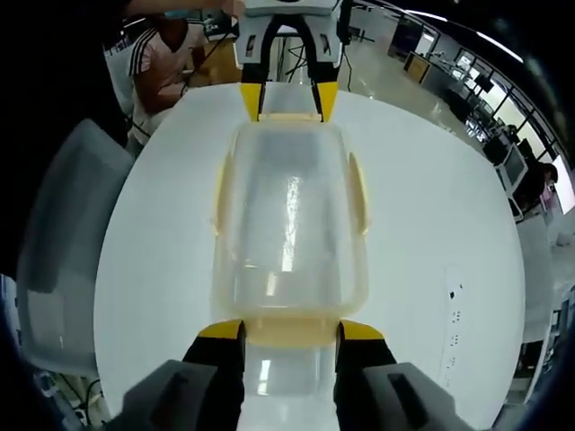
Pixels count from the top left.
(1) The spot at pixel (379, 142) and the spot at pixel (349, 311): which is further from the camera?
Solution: The spot at pixel (379, 142) is the more distant one.
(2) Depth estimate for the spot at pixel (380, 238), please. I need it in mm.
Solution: About 239 mm from the camera.
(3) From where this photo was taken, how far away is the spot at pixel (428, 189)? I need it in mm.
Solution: Approximately 283 mm.
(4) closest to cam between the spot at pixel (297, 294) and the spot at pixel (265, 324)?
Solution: The spot at pixel (265, 324), I think.
